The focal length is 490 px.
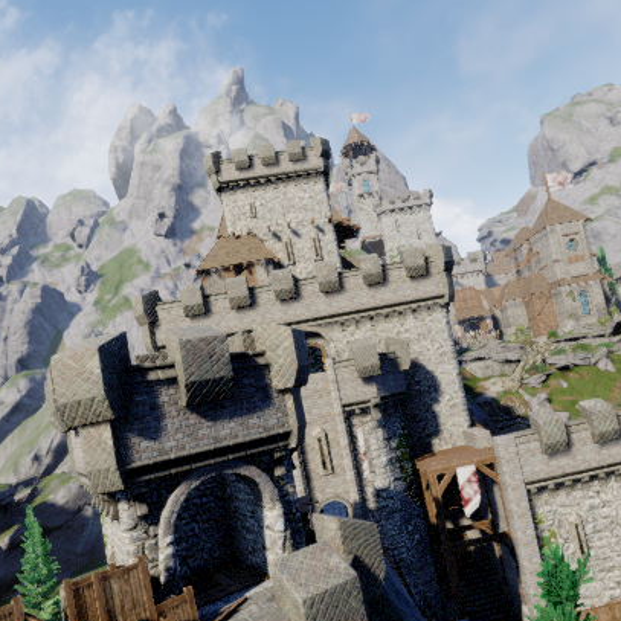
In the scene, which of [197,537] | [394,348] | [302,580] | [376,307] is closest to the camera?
[302,580]

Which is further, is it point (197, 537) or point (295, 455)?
point (295, 455)

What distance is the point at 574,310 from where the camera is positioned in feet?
220

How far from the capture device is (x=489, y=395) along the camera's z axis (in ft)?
188

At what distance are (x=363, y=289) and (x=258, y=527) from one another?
20.6 metres

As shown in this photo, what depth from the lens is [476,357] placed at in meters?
64.0

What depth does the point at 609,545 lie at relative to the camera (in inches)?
973

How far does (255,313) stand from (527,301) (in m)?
54.2

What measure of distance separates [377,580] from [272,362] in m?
6.80

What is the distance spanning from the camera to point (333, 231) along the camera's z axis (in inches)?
1857

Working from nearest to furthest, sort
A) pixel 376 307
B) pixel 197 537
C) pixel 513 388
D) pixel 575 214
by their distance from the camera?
pixel 197 537, pixel 376 307, pixel 513 388, pixel 575 214

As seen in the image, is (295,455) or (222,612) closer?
(222,612)

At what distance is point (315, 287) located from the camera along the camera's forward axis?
109 feet

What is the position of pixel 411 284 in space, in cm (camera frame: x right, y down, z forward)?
(698, -169, 3327)

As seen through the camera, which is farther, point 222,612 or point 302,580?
point 222,612

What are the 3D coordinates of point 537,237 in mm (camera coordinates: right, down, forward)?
(34823, -11028, 72904)

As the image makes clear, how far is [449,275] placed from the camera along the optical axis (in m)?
33.5

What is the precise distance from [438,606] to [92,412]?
25.6 m

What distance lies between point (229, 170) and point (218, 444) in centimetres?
3832

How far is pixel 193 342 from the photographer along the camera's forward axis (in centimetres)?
1351

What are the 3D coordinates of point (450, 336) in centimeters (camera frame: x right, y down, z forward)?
(978, 187, 3308)

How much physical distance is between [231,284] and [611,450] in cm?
2496

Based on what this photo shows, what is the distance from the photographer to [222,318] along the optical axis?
3310cm
